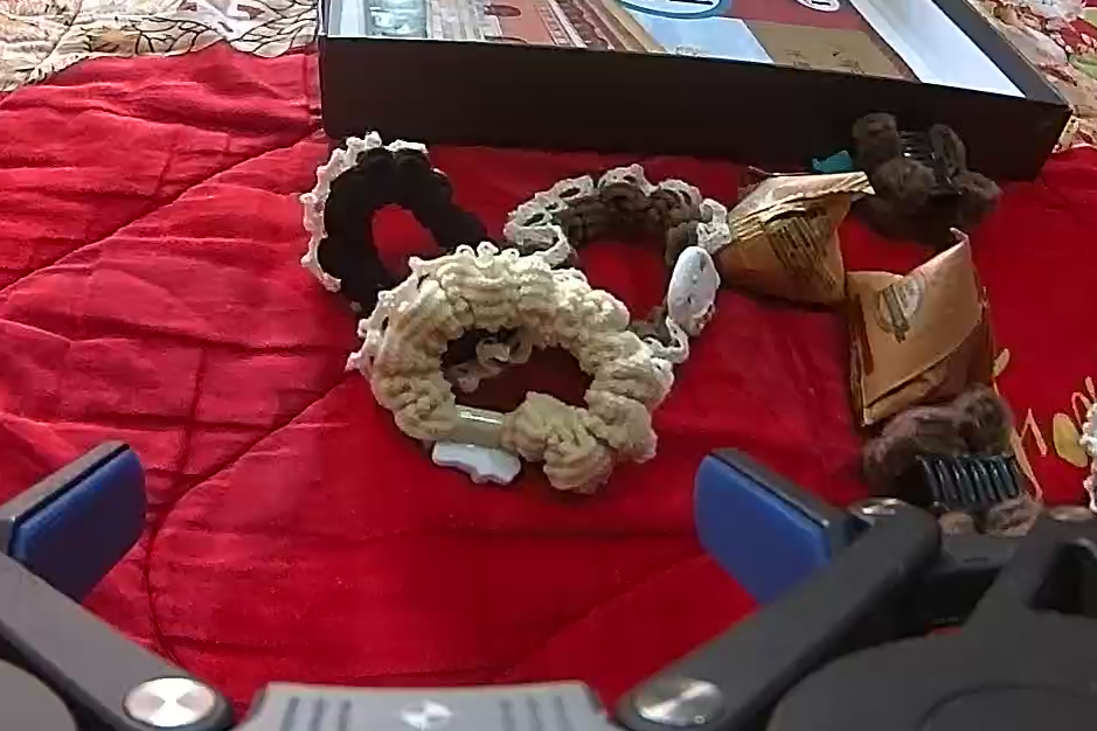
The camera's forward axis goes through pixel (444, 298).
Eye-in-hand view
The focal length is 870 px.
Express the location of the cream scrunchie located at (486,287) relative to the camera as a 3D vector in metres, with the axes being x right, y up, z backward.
[0.013, -0.010, -0.201]

